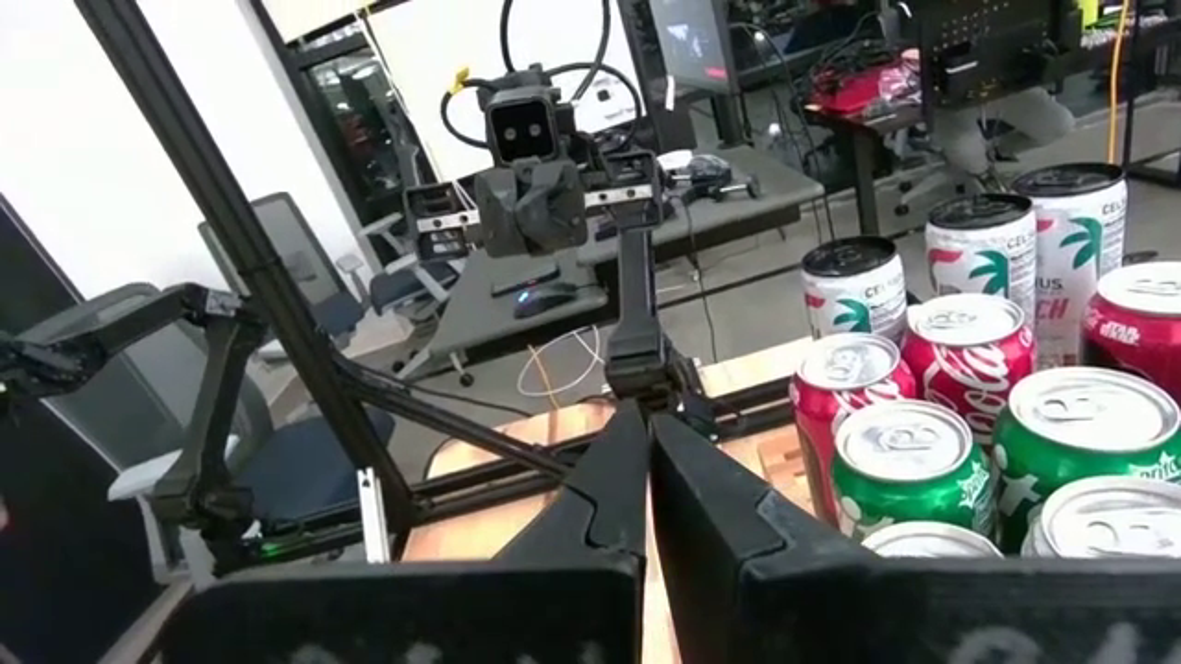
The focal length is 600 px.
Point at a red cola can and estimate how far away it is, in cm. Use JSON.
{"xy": [855, 375], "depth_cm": 31.3}
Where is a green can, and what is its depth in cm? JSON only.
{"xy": [912, 473], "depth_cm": 24.5}
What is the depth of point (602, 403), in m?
0.925
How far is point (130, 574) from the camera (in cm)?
200.5
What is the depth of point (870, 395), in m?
0.304
